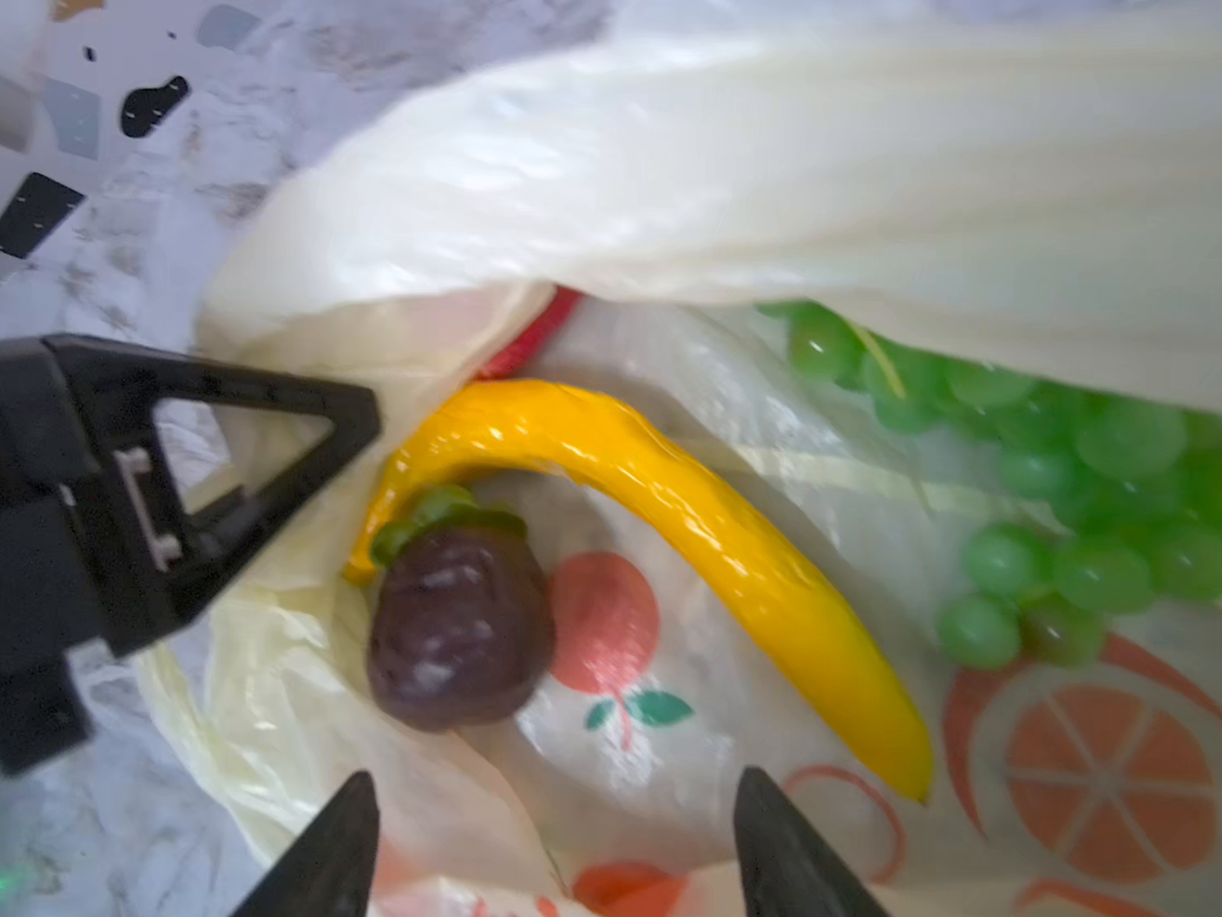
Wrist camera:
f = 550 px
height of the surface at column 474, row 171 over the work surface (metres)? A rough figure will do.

approx. 0.11 metres

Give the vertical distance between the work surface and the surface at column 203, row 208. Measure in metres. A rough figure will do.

approx. 0.00 metres

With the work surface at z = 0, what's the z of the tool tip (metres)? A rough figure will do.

approx. 0.09 metres

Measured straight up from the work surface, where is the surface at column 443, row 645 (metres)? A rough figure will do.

approx. 0.04 metres

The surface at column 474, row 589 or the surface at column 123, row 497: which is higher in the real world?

the surface at column 123, row 497

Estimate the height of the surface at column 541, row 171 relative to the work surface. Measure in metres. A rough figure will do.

approx. 0.11 metres

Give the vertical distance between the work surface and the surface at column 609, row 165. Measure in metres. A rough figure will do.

approx. 0.12 metres

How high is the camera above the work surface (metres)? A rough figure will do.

approx. 0.19 metres

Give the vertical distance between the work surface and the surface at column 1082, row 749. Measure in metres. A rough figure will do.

approx. 0.00 metres

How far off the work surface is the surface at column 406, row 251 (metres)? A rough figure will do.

approx. 0.10 metres

